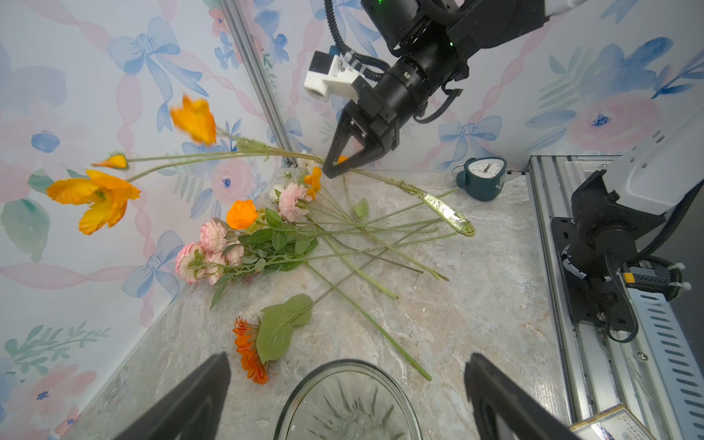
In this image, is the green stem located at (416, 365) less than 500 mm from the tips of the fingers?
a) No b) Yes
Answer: b
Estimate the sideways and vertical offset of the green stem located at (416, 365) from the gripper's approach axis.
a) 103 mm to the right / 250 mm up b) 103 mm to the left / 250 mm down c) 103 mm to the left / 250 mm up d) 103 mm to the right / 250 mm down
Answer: d
